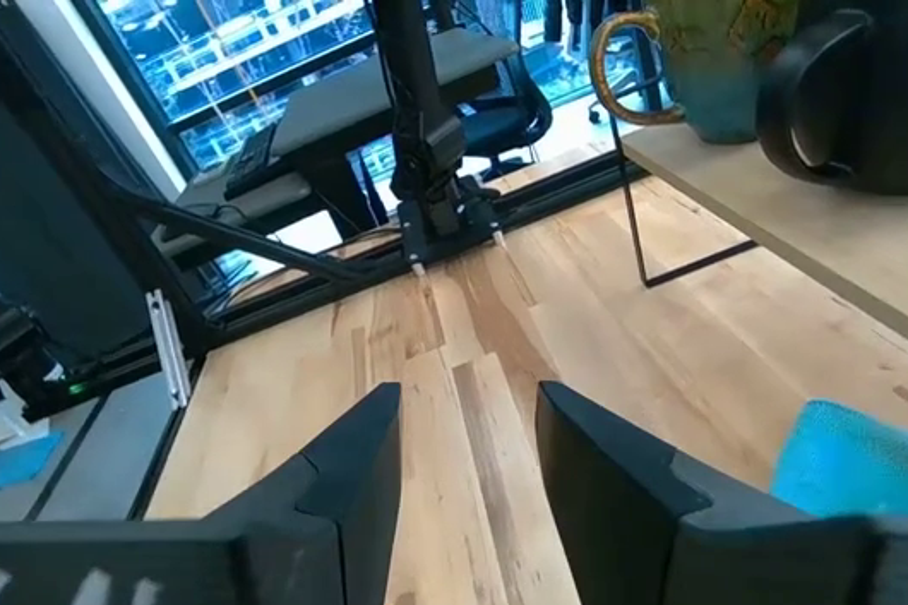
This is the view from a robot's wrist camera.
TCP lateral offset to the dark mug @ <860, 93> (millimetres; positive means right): +177
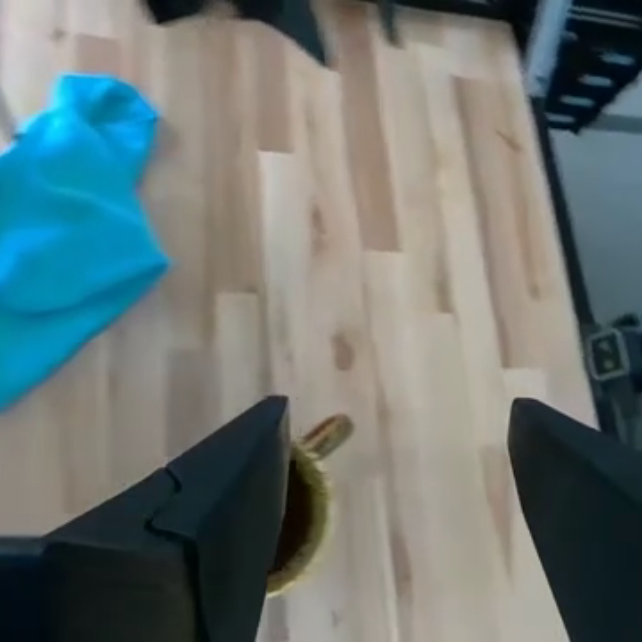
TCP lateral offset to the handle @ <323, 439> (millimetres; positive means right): -36
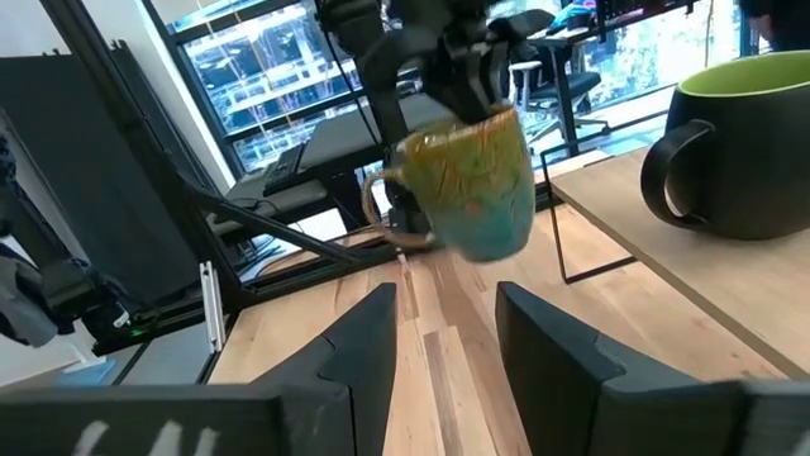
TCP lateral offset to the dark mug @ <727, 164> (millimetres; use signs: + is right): +184
